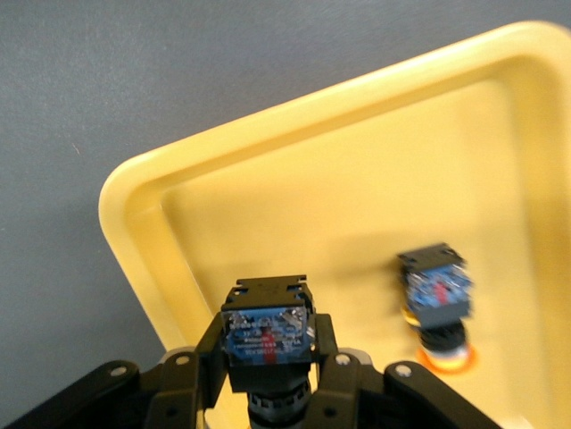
The surface at [197, 378] is how far from the camera? A rough figure will do. 0.11 meters
Give me the depth of the yellow button seen at [267, 336]. A rough figure will do. 0.13 meters
What distance separates the surface at [106, 294] from the camera? A rough figure will do. 0.25 meters
How far does the surface at [465, 101] lie from the point of view of this shot? A rough figure will do. 0.20 meters
I'd like the distance from the camera to the surface at [365, 296]. A rough figure will do. 0.24 meters
Distance of the surface at [172, 54] from the lens? A rough figure will do. 0.20 meters
I want the one farther from the camera, the surface at [120, 254] or the surface at [326, 246]. The surface at [326, 246]
